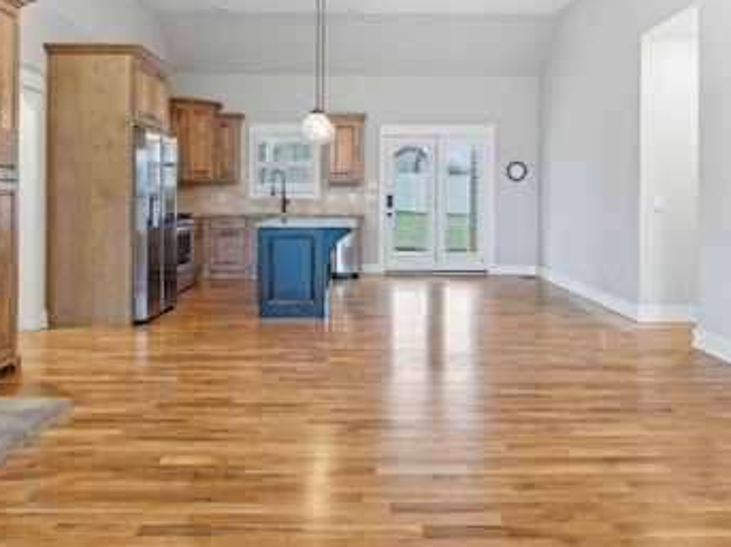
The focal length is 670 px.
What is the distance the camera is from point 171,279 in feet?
22.4

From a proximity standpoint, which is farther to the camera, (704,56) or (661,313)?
(661,313)

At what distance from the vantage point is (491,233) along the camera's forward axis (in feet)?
32.8

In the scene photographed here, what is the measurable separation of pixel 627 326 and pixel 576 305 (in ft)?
3.94

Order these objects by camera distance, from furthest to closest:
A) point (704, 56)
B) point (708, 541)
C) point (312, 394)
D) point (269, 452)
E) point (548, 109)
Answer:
point (548, 109), point (704, 56), point (312, 394), point (269, 452), point (708, 541)

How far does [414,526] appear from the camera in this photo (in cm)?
239

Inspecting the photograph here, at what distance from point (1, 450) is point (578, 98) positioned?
273 inches

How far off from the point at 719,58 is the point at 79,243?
17.3 ft

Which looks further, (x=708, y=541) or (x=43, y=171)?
(x=43, y=171)

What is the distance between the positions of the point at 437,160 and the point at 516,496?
7.76 m

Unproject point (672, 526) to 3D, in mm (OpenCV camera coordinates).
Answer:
(1055, 860, 2406)

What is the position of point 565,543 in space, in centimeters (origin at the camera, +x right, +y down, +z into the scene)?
(65, 87, 228)

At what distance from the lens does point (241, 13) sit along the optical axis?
8491mm

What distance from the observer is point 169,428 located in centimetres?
336

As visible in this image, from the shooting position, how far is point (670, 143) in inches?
235

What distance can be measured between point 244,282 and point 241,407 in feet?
18.9

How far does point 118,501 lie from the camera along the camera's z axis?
2.58m

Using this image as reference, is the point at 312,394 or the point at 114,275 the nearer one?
the point at 312,394

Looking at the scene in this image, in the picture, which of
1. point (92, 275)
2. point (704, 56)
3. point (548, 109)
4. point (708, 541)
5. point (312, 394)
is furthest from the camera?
point (548, 109)

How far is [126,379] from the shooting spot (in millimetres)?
4213

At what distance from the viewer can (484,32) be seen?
348 inches

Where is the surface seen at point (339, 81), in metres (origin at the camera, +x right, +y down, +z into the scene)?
(-0.38, -2.86, 9.70)

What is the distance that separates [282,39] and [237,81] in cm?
114
